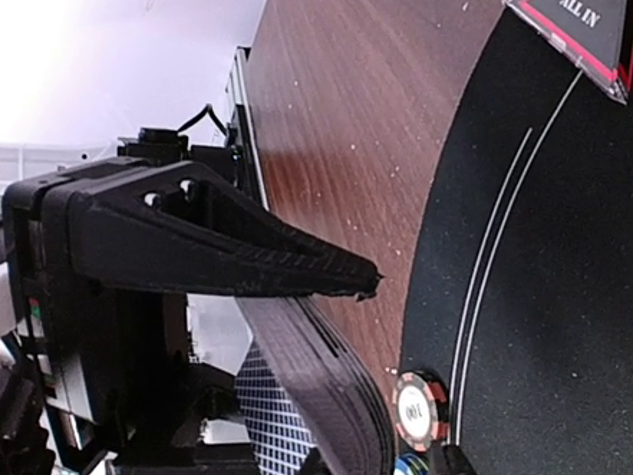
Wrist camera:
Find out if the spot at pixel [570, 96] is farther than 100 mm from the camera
yes
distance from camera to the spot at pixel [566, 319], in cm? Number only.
14.9
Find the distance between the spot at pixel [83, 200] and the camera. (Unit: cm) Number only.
11.0
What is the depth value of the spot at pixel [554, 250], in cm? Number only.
15.5
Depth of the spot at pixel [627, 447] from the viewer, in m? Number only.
0.121
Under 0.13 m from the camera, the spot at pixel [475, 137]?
no
